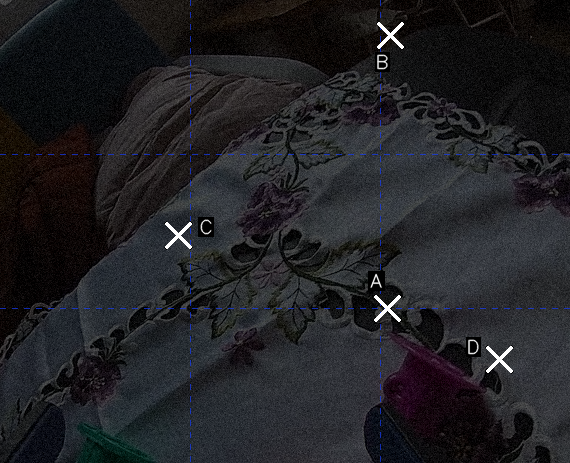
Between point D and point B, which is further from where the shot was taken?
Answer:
That would be point B.
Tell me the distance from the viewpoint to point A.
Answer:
Its depth is about 21.1 centimetres.
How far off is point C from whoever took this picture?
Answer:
Close to 33.9 centimetres.
